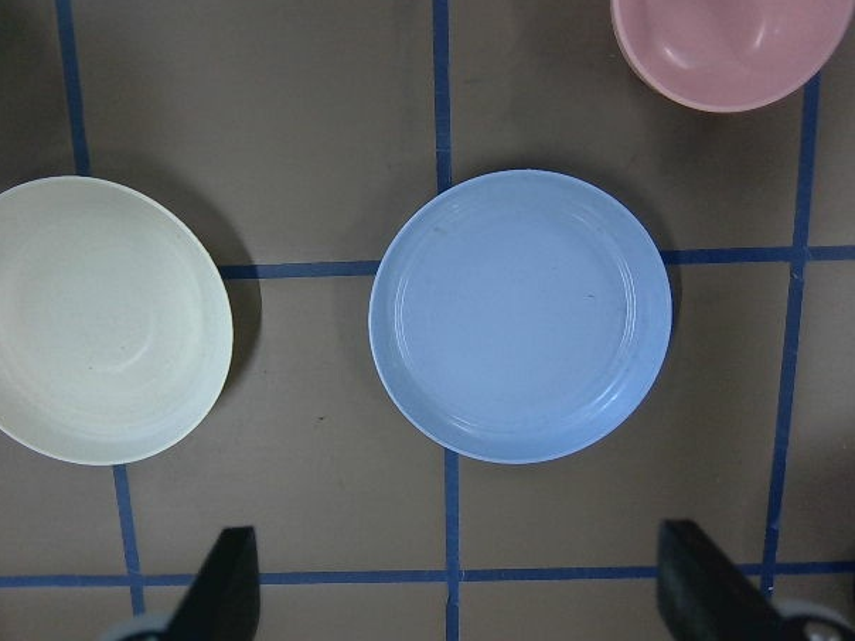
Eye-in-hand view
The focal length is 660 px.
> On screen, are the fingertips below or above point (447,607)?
above
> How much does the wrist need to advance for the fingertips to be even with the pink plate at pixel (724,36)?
279 mm
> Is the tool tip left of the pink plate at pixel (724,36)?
yes
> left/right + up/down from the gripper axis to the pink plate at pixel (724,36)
right: 189 mm, up: 196 mm
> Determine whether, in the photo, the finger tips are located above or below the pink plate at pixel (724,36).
below
